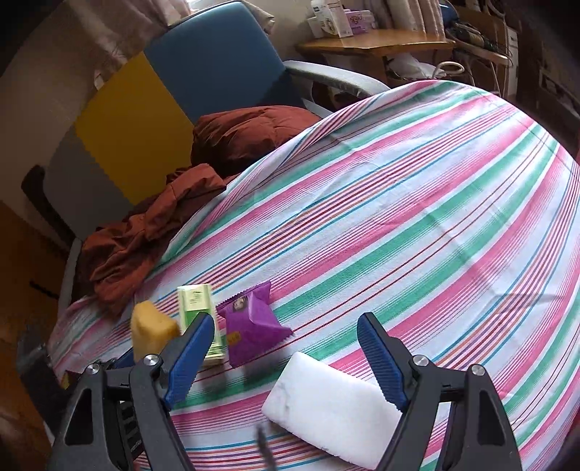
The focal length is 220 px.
The z-distance from the camera to the surface at (231, 398) is 16 cm.
The z-distance from the camera to the surface at (430, 344) is 13 cm.
The z-distance from the camera to the surface at (182, 371) is 7 cm.
The z-distance from the camera to the surface at (398, 258) is 17 cm.
The z-distance from the camera to the surface at (96, 197) is 64 cm.
The z-distance from the camera to the surface at (294, 271) is 20 cm.
The depth at the surface at (216, 407) is 16 cm.
The surface at (96, 197) and the surface at (398, 258) are 100 cm apart.
